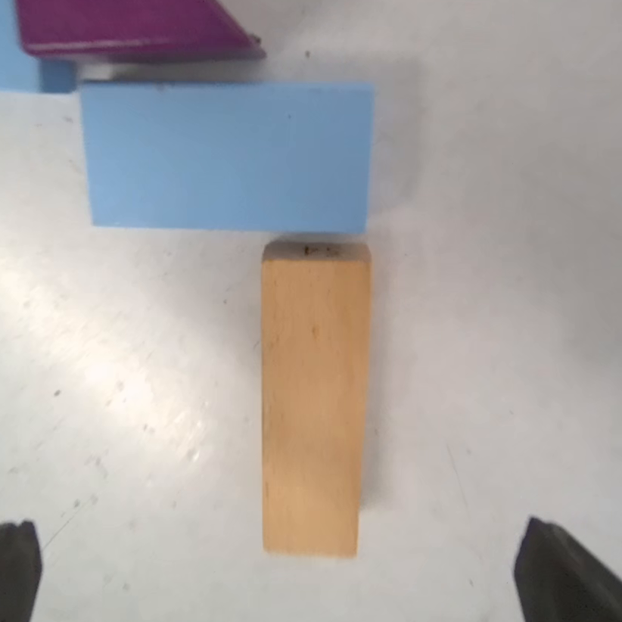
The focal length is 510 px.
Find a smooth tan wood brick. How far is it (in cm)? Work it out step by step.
Location: (313, 398)
Endpoints: (262, 399), (367, 399)
Apparent span = 367 - 262 = 105 px
Real span ~ 2.4 cm
Depth = focal length * real span / apparent span = 510 * 2.4 / 105 = 11.7 cm
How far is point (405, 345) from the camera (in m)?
0.127
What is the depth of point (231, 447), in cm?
13.9
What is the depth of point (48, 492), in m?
0.147
